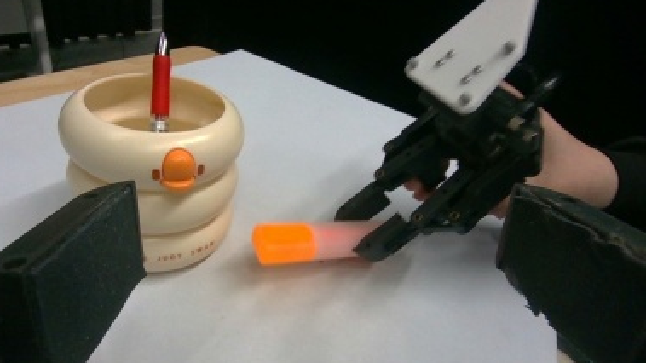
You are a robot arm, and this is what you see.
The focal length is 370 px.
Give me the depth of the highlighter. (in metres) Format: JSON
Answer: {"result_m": 0.236}
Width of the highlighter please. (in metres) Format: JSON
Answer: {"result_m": 0.024}
